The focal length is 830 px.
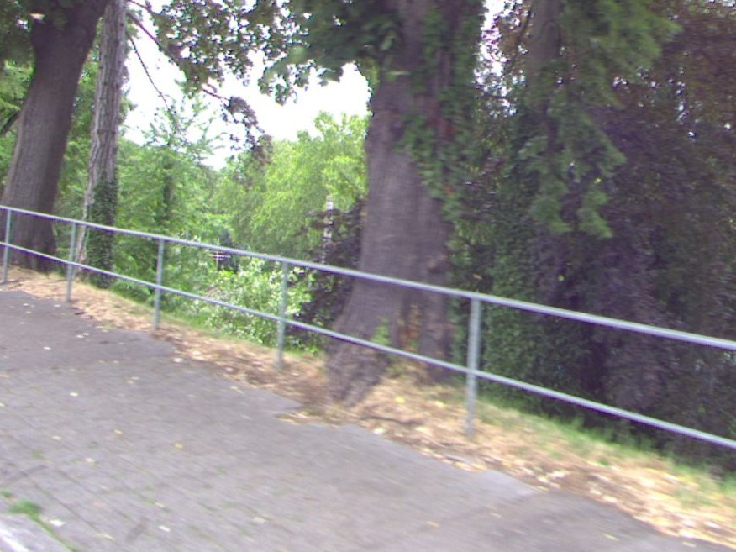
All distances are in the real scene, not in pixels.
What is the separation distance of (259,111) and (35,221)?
367 inches

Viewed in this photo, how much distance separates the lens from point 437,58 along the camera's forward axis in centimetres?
590

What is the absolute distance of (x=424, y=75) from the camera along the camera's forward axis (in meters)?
5.90

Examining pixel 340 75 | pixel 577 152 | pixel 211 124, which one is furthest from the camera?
pixel 211 124

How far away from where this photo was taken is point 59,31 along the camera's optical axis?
12.0 m

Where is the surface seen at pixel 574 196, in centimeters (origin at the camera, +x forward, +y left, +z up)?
(990, -253, 94)

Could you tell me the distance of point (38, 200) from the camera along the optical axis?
1207 cm

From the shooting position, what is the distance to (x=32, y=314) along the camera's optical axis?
8925 mm

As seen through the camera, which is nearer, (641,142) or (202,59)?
(641,142)

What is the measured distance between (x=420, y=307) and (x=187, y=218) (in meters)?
29.2

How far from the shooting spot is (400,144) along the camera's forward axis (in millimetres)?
6014

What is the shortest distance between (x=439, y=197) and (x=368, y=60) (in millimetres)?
1075

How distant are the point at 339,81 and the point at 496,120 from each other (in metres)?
12.3

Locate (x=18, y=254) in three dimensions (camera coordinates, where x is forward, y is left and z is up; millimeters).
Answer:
(12029, 4763, 295)

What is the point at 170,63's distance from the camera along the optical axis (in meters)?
20.2

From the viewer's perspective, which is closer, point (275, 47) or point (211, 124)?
point (275, 47)

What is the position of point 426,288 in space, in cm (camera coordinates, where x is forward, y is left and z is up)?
(541, -39, -8)

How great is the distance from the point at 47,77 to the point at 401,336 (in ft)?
27.3

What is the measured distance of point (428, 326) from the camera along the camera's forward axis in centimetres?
592

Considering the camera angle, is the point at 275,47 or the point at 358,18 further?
the point at 275,47

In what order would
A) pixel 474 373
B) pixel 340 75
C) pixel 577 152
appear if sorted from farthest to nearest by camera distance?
pixel 474 373, pixel 577 152, pixel 340 75

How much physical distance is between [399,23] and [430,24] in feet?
0.85

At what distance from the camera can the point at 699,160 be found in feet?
37.6
